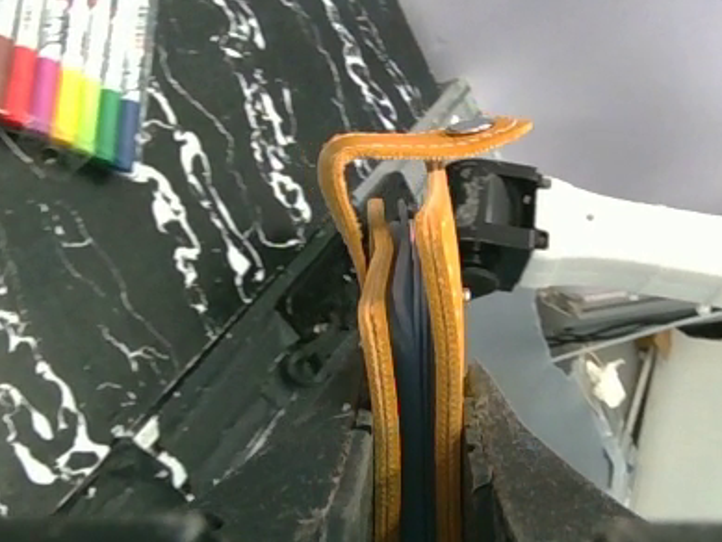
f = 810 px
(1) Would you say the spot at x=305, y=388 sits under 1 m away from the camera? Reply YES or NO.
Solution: YES
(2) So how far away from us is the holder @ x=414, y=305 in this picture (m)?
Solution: 0.109 m or so.
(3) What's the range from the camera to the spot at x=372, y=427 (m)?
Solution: Estimated at 0.100 m.
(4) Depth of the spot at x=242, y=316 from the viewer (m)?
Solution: Estimated at 0.512 m.
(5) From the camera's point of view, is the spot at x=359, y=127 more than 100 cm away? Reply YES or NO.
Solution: NO
